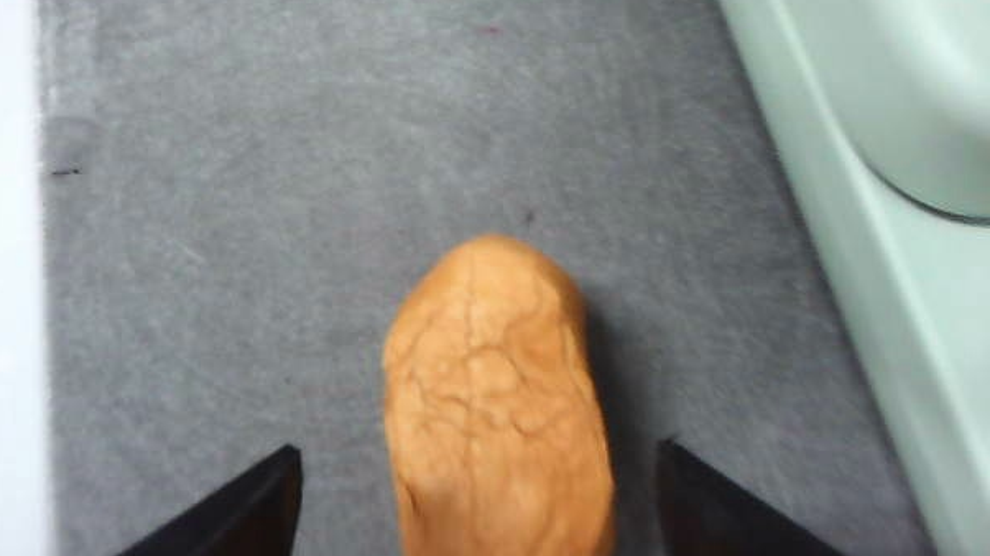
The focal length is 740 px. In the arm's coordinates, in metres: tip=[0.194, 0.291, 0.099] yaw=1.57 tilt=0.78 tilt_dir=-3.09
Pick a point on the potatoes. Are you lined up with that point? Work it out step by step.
Potatoes: at (497, 435)
Spot straight below the gripper: (488, 493)
Gap right in the image ≈ 0.002 m
Gap up in the image ≈ 0.011 m
Image right, in the arm's axes = (cos(yaw), sin(yaw)) = (cos(1.57), sin(1.57)) = (0.001, 1.000)
Image up, in the arm's axes = (-sin(yaw), cos(yaw)) = (-1.000, 0.001)
Move = gap right * image right + gap up * image up = 0.002 * (0.001, 1.000) + 0.011 * (-1.000, 0.001) = (-0.011, 0.002) m
Target = tip + move = (0.194, 0.291) + (-0.011, 0.002) = (0.183, 0.293) m
Length of the move = sqrt((-0.011)^2 + 0.002^2) = 0.011 m
Lined up (within 0.02 m)? 0.011 < 0.02, so yes
